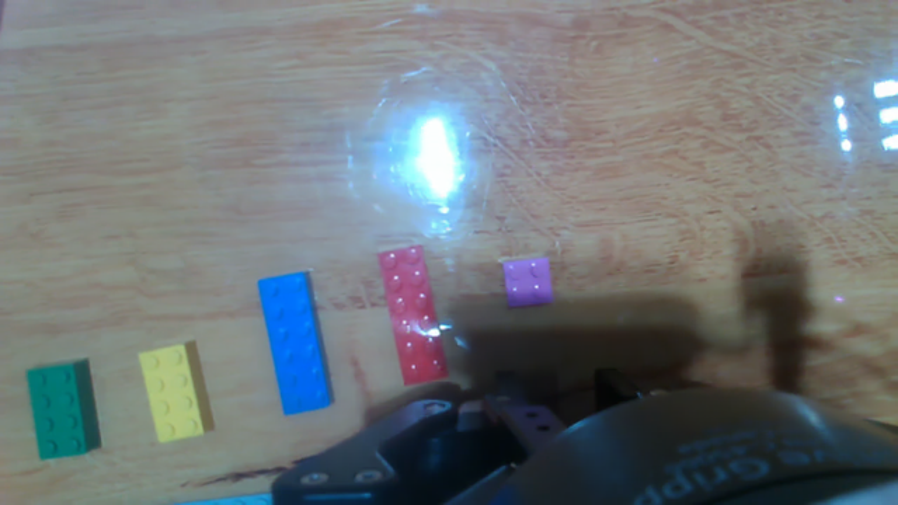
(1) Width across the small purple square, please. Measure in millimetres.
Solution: Around 16 mm.
